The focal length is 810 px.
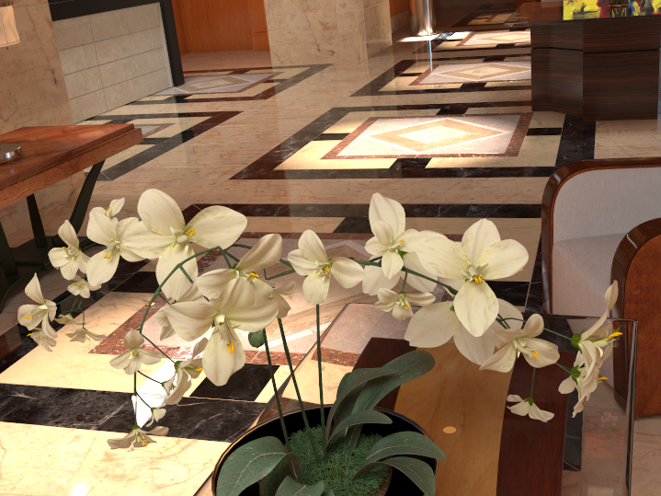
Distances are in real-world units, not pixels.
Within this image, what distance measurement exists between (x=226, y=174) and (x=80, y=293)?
442 cm

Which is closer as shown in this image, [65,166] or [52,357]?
[52,357]

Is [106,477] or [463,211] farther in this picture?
[463,211]

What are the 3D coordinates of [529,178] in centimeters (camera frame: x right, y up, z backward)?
(116, 40, -469)

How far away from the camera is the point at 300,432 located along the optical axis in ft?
4.23

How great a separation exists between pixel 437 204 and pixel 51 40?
255cm

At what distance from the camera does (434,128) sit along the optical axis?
6.17 metres

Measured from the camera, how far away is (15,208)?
4719 millimetres

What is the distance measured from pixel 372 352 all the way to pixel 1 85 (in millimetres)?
3537

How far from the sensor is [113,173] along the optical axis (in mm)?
5814

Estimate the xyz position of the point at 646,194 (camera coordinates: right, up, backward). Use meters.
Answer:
(1.07, 0.18, -2.70)

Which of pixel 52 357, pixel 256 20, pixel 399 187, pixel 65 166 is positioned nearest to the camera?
pixel 52 357

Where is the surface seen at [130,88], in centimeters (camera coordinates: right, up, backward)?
(-212, 168, -869)

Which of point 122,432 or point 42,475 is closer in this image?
point 42,475

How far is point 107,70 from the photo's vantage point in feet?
27.2

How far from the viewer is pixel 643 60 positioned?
5638 millimetres

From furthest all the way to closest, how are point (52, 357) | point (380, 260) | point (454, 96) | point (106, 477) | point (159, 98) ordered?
point (159, 98)
point (454, 96)
point (52, 357)
point (106, 477)
point (380, 260)

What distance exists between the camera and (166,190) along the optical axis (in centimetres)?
525

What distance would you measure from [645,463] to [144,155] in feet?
15.9

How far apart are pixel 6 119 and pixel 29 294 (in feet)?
12.8

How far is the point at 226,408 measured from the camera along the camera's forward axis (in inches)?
104

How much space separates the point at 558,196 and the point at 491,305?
6.24 feet

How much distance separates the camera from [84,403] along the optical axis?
9.12 feet
